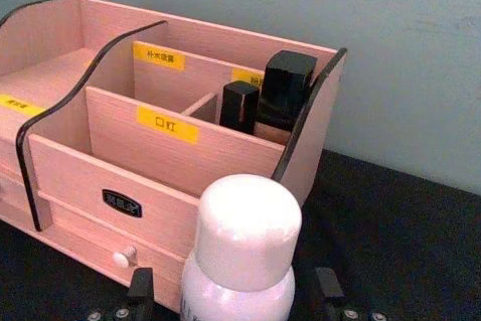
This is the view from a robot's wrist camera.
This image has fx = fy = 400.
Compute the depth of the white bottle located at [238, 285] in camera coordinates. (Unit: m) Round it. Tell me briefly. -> Maybe 0.13 m.
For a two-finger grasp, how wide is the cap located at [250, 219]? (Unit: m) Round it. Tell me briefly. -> 0.03 m wide.
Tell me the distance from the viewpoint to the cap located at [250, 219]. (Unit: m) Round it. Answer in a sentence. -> The camera is 0.13 m from the cap located at [250, 219].
